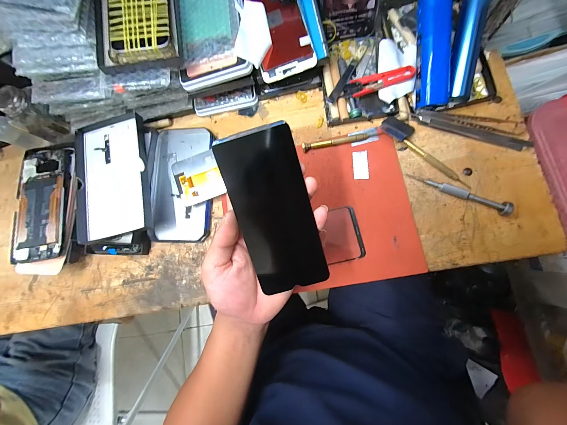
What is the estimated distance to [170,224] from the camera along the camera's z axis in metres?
0.388

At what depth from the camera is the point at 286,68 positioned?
33.7 centimetres

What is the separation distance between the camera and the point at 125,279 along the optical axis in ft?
1.249

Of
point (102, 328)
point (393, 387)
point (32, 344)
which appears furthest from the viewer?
point (102, 328)

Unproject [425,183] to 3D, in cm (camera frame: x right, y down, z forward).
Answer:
(18.9, -3.9, 33.6)

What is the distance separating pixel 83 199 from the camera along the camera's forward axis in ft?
1.197

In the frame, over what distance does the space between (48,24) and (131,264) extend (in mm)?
305

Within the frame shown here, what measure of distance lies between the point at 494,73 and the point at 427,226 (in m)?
0.229

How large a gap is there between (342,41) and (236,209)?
318 millimetres

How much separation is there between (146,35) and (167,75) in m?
0.046

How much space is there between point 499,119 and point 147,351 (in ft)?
4.332

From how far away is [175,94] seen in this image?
14.48 inches

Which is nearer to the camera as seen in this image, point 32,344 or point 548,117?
point 548,117

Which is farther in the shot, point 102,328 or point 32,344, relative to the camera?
point 102,328

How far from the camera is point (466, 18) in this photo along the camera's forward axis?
0.306 meters

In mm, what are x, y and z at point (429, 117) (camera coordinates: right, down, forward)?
(192, -125, 332)

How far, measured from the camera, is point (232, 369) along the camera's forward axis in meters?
0.284

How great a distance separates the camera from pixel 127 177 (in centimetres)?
37.5

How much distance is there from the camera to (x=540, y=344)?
0.433 m

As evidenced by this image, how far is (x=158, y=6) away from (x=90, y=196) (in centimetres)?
26.8

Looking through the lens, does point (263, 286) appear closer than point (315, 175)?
Yes

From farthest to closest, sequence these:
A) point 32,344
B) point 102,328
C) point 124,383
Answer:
point 124,383
point 102,328
point 32,344

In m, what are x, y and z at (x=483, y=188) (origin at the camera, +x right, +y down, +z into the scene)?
(0.259, -0.031, 0.325)
